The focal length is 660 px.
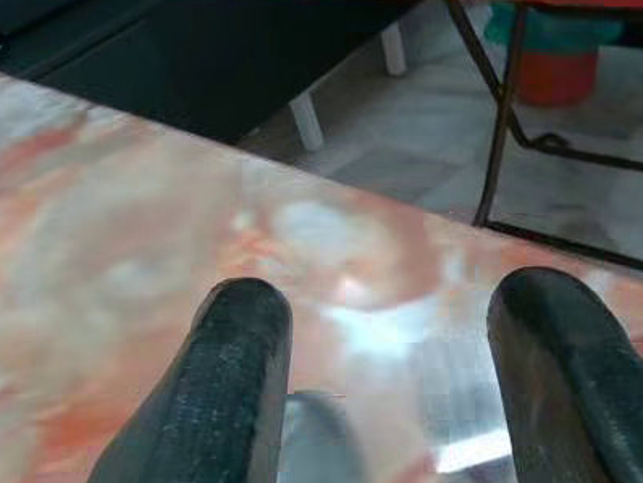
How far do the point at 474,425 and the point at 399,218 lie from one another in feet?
0.371

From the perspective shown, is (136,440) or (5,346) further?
(5,346)

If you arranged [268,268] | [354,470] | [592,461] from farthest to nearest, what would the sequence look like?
[268,268]
[354,470]
[592,461]

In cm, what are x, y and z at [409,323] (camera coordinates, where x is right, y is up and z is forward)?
(3.3, -3.2, 24.6)

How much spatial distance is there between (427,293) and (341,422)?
7.6 cm

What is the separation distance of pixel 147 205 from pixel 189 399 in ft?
1.002

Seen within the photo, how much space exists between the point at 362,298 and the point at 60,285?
0.522 feet

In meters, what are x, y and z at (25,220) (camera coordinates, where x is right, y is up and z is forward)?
(-0.172, 0.012, 0.384)

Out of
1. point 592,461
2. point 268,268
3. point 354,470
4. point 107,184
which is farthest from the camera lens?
point 107,184

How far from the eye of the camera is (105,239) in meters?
0.345

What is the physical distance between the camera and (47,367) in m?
0.283

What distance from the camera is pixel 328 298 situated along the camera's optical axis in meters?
0.268

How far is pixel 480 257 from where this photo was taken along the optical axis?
26.1 centimetres

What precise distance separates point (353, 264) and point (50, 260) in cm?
16.8

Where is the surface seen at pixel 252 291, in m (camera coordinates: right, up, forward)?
(-0.010, -0.007, 0.095)

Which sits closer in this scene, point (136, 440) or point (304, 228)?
point (136, 440)

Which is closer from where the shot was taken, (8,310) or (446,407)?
(446,407)

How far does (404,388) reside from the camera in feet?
0.734

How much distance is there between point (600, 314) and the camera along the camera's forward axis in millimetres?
83

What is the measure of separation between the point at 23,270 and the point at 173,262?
3.57 inches

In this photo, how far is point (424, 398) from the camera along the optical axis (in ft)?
0.714

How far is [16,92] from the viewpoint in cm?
55.0

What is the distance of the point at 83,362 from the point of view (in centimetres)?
27.9
